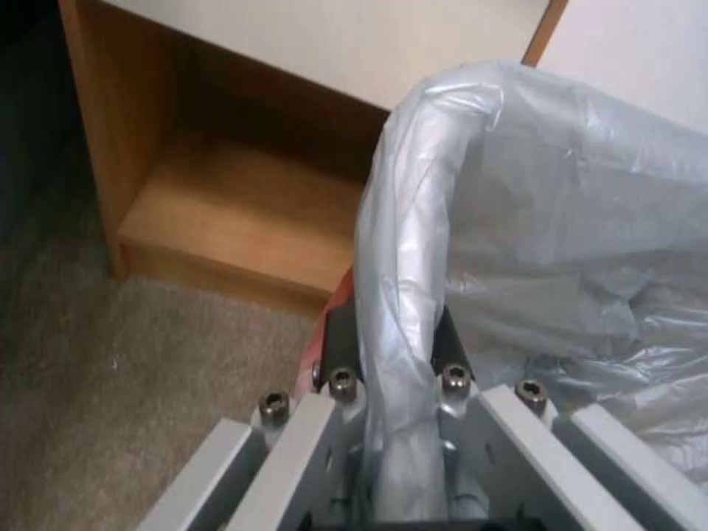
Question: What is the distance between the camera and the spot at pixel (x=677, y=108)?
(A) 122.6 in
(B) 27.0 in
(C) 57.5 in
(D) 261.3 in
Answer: B

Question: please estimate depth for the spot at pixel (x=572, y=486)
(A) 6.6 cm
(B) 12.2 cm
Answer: A

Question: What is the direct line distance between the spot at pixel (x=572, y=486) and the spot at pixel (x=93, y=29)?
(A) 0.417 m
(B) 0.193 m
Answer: A

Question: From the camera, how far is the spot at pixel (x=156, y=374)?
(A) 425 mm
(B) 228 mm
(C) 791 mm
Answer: A

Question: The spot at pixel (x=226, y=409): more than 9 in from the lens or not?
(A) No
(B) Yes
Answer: B

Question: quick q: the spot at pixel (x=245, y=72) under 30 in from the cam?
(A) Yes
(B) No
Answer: A

